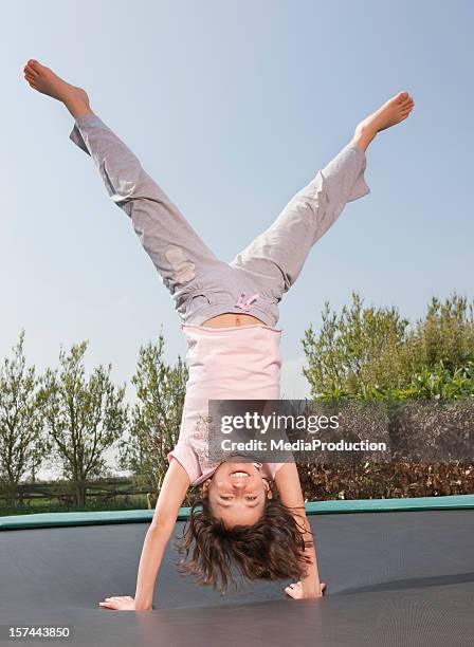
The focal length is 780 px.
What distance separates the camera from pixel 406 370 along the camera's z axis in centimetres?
650

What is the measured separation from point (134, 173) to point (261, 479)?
2.49ft

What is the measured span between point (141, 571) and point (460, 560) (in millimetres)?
998

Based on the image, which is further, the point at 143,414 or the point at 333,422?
the point at 143,414

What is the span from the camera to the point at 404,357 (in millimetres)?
6555

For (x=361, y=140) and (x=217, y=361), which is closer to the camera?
(x=217, y=361)

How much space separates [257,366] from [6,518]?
2003 millimetres

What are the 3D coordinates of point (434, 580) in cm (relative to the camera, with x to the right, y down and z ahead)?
(46, 59, 180)

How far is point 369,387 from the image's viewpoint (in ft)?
20.6

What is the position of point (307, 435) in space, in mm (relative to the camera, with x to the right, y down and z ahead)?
(449, 713, 4988)

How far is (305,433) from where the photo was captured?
5012 millimetres

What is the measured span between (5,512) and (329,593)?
15.9 feet

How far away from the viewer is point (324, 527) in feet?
9.81

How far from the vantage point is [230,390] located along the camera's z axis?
1.65 metres

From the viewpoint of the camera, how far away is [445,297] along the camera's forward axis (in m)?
7.31

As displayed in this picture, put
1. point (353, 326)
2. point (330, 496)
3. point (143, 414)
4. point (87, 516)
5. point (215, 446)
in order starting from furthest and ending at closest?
1. point (353, 326)
2. point (143, 414)
3. point (330, 496)
4. point (87, 516)
5. point (215, 446)

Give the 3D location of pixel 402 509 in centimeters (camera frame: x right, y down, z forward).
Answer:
(73, 82, 343)

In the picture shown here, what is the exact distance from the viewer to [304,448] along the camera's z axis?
15.8 feet

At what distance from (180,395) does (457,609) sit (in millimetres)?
4757

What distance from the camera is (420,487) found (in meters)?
4.72

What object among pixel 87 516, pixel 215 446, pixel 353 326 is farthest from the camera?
pixel 353 326

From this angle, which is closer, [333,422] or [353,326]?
[333,422]

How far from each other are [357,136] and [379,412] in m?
3.12
